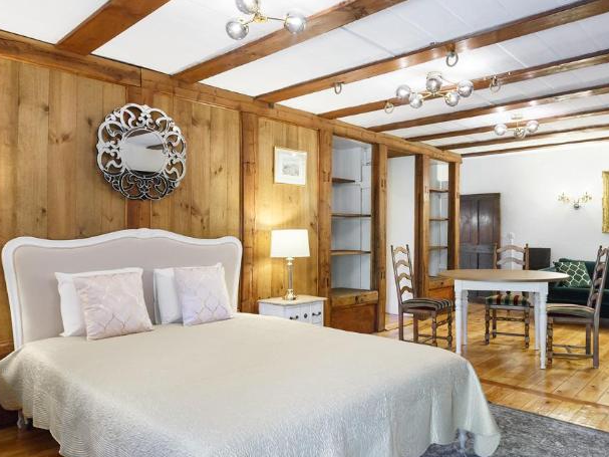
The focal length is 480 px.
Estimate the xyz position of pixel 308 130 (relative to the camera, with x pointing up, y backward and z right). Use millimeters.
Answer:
(1036, -5116, 54)

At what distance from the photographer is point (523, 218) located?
7.80 m

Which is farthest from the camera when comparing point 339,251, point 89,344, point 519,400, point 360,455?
point 339,251

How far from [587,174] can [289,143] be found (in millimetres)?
4935

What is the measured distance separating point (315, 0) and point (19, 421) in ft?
10.2

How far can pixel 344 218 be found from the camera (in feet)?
20.6

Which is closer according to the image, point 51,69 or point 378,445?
point 378,445

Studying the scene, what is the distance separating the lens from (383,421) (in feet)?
6.40

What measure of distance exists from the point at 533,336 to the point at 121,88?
4.91m

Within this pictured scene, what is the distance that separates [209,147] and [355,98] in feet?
4.76

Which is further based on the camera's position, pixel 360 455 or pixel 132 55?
pixel 132 55

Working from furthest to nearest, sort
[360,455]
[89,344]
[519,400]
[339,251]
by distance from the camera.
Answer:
1. [339,251]
2. [519,400]
3. [89,344]
4. [360,455]

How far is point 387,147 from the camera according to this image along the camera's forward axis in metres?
6.11

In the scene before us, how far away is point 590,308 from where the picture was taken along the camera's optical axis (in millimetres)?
4441

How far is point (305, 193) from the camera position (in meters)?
5.04

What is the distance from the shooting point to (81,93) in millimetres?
3519

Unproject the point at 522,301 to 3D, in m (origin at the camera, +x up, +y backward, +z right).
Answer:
(-0.74, -4.68, 2.19)

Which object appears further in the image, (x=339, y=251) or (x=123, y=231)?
(x=339, y=251)

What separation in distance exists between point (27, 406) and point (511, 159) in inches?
298

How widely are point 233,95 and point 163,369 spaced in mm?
2831

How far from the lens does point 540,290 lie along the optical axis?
13.7 ft

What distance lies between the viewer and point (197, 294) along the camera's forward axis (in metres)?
3.39

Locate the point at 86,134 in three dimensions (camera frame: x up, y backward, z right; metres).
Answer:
(0.67, -3.53, -1.55)
